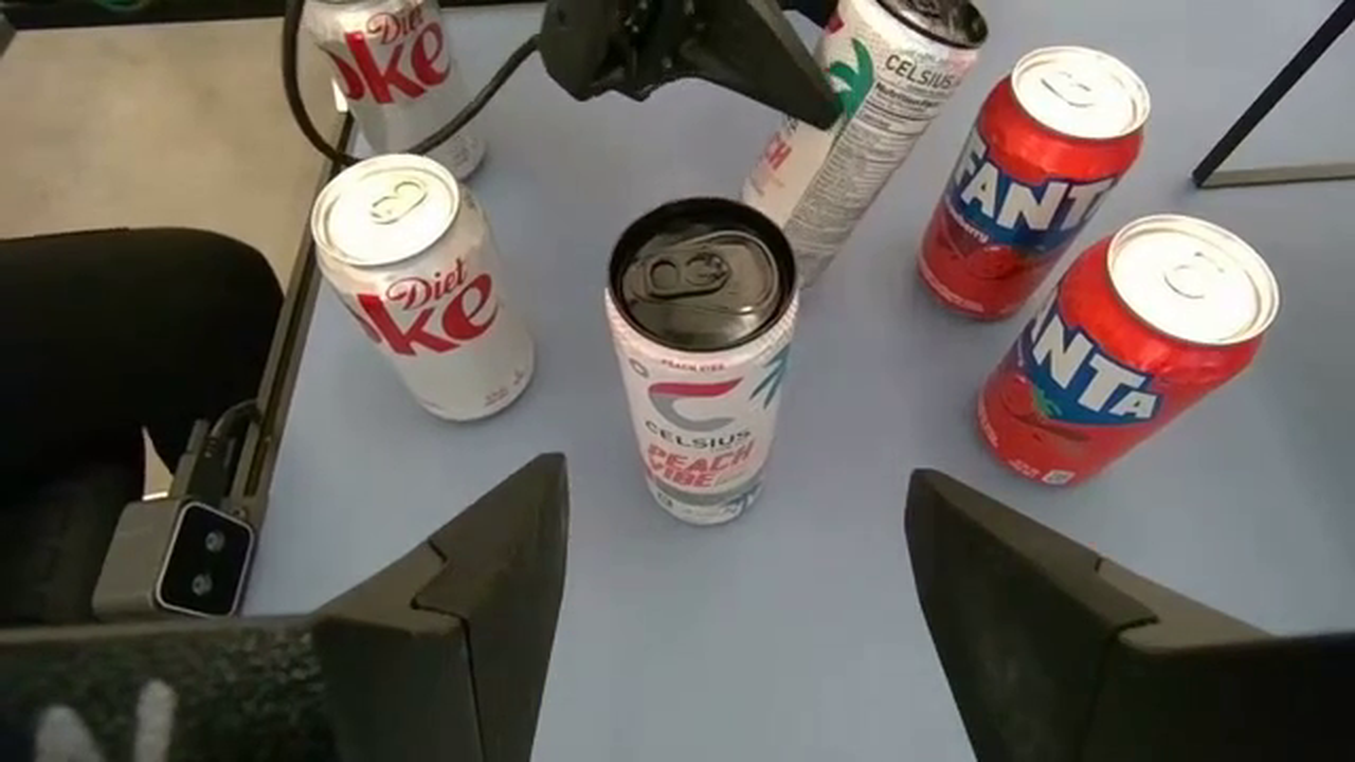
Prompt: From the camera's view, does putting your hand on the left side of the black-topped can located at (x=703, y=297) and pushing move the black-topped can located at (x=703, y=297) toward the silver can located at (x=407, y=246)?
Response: no

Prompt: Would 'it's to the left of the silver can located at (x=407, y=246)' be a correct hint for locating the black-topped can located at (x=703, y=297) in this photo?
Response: no

